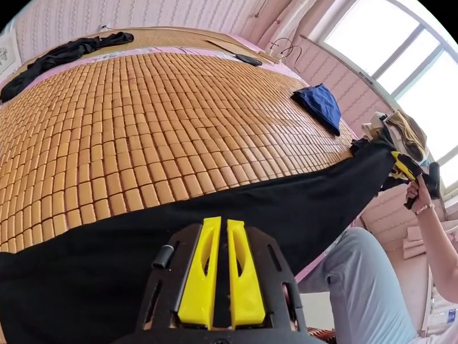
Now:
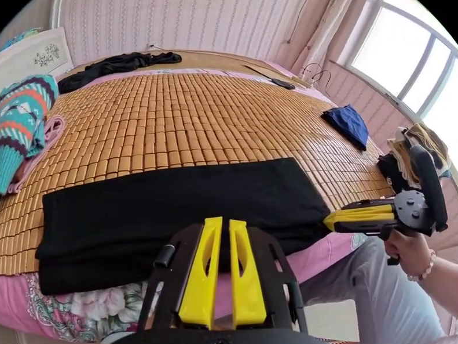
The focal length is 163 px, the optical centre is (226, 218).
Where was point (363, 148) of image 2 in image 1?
[337, 133]
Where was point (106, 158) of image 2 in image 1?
[39, 197]
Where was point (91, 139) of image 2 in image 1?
[24, 167]
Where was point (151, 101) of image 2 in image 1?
[90, 99]
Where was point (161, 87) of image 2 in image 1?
[103, 77]
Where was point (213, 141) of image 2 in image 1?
[162, 147]
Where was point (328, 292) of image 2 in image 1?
[302, 287]
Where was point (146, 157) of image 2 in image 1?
[81, 188]
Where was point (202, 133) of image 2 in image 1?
[148, 137]
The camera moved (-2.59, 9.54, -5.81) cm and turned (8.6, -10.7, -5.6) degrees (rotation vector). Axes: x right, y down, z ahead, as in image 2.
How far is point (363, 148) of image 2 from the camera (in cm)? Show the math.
Same point in image 1: (337, 133)
Lens distortion: too large to triangulate
Depth by eye ≈ 63.2 cm
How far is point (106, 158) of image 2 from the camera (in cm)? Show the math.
Same point in image 1: (39, 197)
Lens distortion: too large to triangulate
Depth by eye ≈ 29.3 cm
